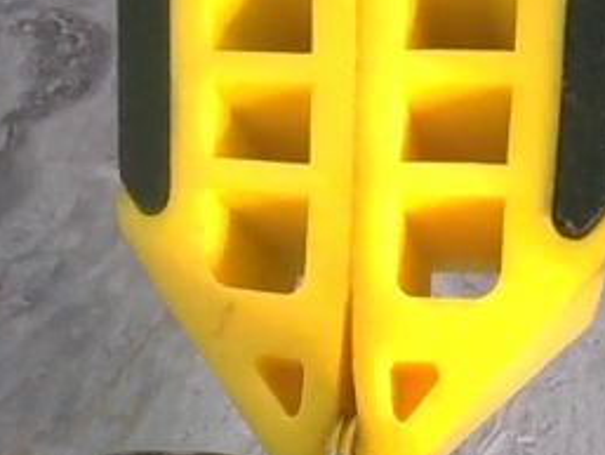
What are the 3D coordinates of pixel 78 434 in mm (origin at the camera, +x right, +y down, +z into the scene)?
(-76, 70, 317)

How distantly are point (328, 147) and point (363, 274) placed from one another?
1.3 centimetres

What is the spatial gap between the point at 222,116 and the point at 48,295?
289mm

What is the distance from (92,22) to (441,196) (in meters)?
0.480

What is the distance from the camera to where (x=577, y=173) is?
0.086 m

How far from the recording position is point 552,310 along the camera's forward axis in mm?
89

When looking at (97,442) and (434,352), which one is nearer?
(434,352)

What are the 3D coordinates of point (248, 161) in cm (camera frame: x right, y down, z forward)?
(-0.6, -0.7, 9.5)

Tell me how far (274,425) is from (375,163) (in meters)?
0.029

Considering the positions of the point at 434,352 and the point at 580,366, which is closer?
the point at 434,352

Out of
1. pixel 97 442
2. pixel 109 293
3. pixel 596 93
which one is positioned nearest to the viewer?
pixel 596 93

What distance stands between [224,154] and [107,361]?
0.836 ft

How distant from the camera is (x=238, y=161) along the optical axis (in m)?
0.095

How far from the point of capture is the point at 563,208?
86 mm

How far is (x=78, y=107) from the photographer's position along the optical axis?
18.47 inches

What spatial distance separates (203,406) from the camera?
320 mm

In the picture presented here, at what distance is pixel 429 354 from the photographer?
9.2 cm

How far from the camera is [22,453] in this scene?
31.4 centimetres

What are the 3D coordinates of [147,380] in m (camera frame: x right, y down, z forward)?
(-0.055, 0.054, 0.331)

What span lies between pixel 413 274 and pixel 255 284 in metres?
0.019

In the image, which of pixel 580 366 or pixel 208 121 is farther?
pixel 580 366

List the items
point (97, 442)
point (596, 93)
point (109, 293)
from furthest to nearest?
point (109, 293) > point (97, 442) > point (596, 93)

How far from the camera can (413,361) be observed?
0.304 ft
